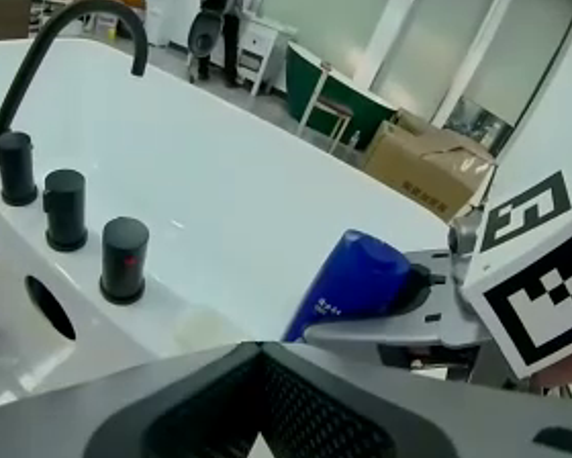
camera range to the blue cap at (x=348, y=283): 0.206 m
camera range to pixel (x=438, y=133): 2.399 m
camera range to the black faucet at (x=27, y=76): 0.303 m
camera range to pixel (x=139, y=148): 0.988 m
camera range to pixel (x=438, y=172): 2.040 m
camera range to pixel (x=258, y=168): 0.925 m
